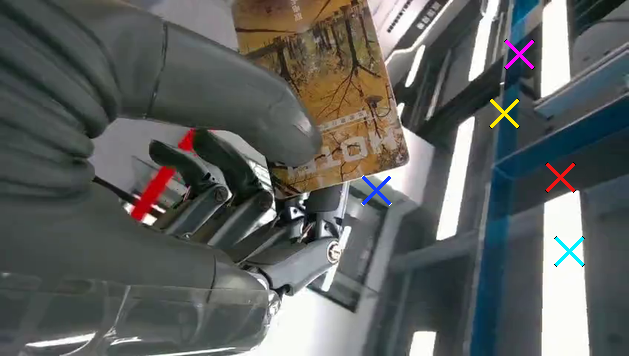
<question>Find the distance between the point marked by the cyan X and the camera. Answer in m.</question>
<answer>Approximately 1.64 metres.</answer>
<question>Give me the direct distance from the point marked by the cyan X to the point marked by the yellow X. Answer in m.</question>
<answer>It's about 1.43 metres.</answer>
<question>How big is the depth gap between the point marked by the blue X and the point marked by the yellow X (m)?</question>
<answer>0.98 metres, approximately.</answer>
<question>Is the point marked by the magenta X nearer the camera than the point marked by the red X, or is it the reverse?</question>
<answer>The point marked by the red X is nearer.</answer>
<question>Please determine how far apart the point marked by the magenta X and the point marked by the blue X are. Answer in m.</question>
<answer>Roughly 1.95 metres.</answer>
